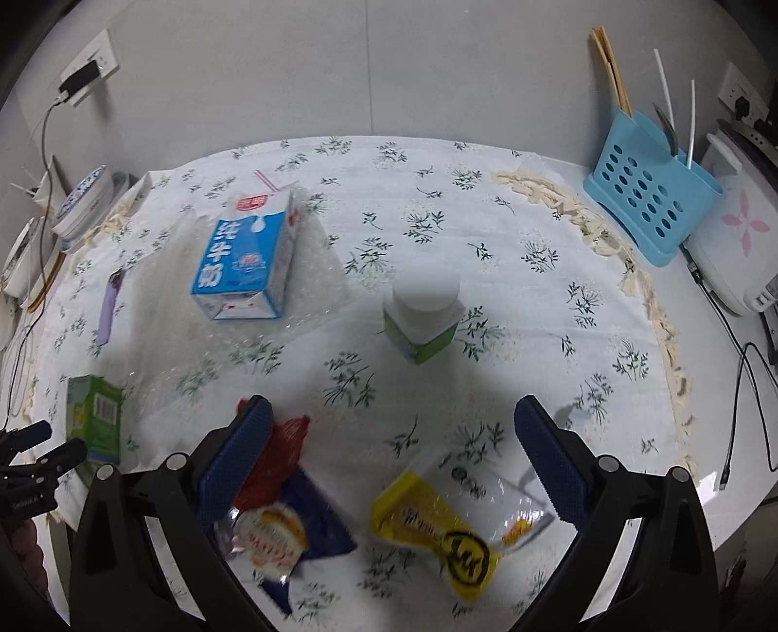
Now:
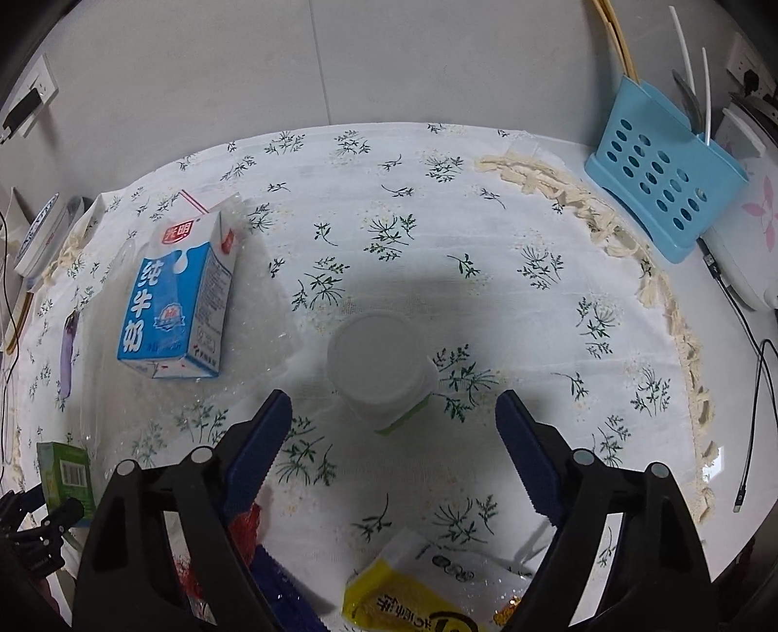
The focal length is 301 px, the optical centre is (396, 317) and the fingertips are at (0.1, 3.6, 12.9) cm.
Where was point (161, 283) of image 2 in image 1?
[239, 238]
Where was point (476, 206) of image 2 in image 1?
[492, 210]
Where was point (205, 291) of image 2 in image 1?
[279, 248]
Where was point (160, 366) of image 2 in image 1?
[227, 305]
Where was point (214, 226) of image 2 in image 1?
[287, 201]
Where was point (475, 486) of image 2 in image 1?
[487, 412]
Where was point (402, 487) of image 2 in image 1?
[429, 410]
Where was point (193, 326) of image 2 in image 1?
[271, 270]
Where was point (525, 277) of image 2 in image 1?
[527, 263]
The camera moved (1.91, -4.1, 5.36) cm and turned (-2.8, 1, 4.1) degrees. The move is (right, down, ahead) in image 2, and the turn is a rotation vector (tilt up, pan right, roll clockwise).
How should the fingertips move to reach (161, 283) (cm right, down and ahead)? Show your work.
In image 1: (239, 238)
Lens distortion: too large to triangulate
Estimated depth ≈ 14.6 cm
Right of the camera ≈ -14.9 cm
Down from the camera ≈ -2.1 cm
From the fingertips = (right, down, depth) - fingertips = (-14.9, -2.1, 14.6) - (0.1, 3.6, 12.9) = (-15.0, -5.7, 1.7) cm
Is that point where the fingertips would close? no
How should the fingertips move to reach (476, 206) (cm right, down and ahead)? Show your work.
In image 1: (492, 210)
Lens distortion: too large to triangulate
Estimated depth ≈ 22.7 cm
Right of the camera ≈ 6.5 cm
Down from the camera ≈ -9.0 cm
From the fingertips = (right, down, depth) - fingertips = (6.5, -9.0, 22.7) - (0.1, 3.6, 12.9) = (6.4, -12.6, 9.8) cm
Is that point where the fingertips would close? no
